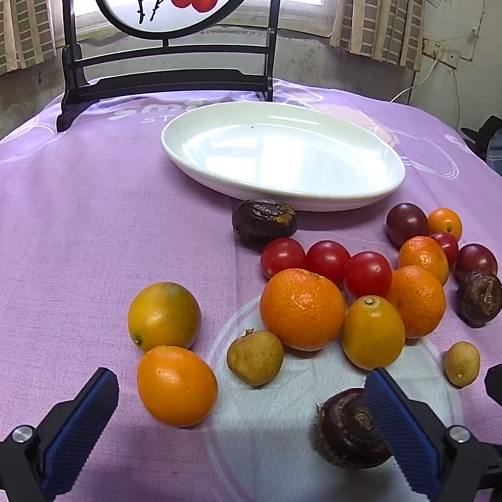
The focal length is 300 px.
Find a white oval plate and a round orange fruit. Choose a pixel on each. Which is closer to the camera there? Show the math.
White oval plate: pixel (298, 156), depth ≈ 30.9 cm
Round orange fruit: pixel (303, 308), depth ≈ 14.3 cm
Comparison: 14.3 < 30.9
Closer: round orange fruit
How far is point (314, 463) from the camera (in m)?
0.124
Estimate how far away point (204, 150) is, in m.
0.303
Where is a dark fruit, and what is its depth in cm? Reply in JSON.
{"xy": [349, 441], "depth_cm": 11.2}
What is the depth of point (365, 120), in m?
0.406
